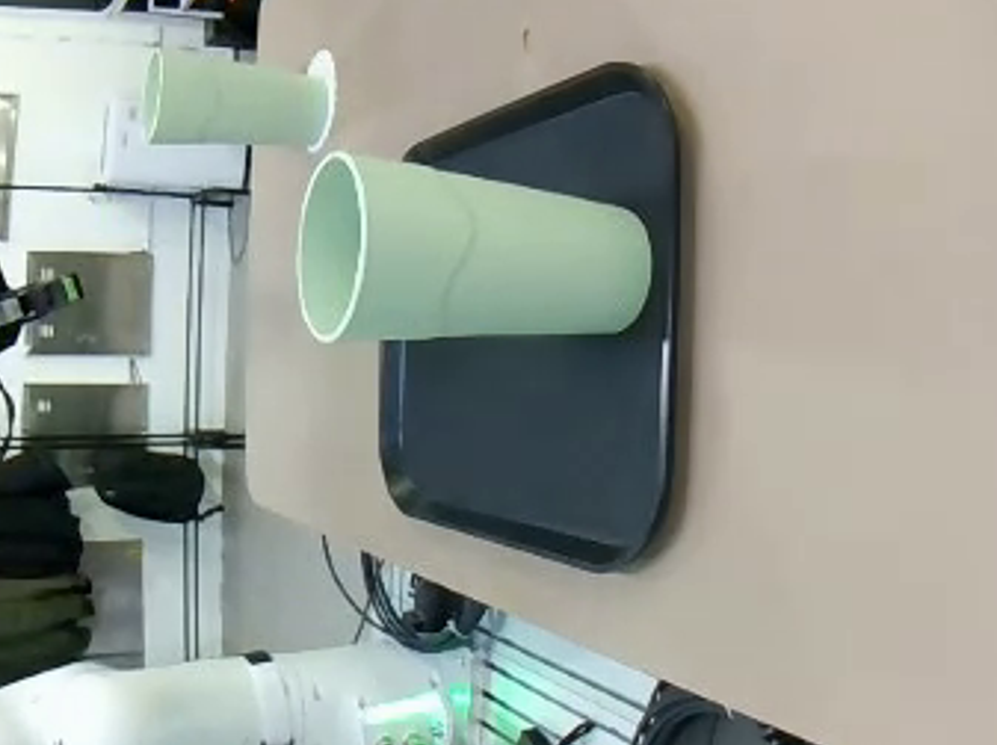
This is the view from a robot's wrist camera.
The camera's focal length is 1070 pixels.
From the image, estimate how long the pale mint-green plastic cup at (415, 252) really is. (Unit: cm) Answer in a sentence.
In the real world, the longest dimension of the pale mint-green plastic cup at (415, 252) is about 17.1 centimetres.

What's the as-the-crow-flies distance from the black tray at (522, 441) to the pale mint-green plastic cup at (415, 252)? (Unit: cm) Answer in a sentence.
The distance of the black tray at (522, 441) from the pale mint-green plastic cup at (415, 252) is about 20.8 centimetres.

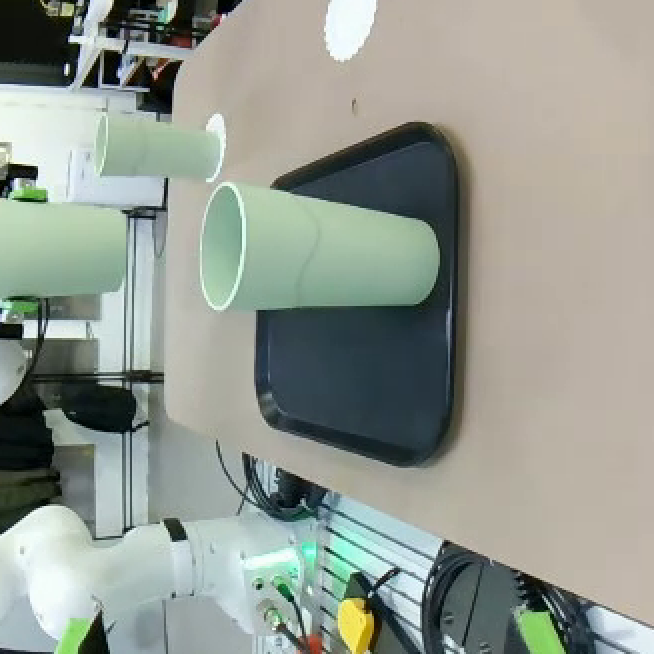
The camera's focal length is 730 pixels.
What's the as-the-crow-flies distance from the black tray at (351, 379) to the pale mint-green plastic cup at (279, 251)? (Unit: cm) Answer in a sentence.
The distance of the black tray at (351, 379) from the pale mint-green plastic cup at (279, 251) is about 21.0 centimetres.

